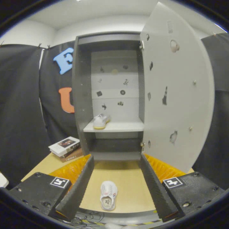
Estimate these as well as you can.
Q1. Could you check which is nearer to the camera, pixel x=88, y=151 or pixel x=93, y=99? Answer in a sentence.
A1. It looks like pixel x=88, y=151 is nearer.

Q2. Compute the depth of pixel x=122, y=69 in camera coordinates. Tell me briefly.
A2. 707 millimeters or so.

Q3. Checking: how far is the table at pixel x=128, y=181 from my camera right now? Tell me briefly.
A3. Roughly 469 millimeters from the viewpoint.

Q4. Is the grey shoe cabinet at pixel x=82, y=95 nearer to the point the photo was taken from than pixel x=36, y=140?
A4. yes

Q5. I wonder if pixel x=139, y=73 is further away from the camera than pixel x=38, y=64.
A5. no

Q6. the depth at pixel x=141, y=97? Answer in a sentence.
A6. It's roughly 652 millimeters from the lens.

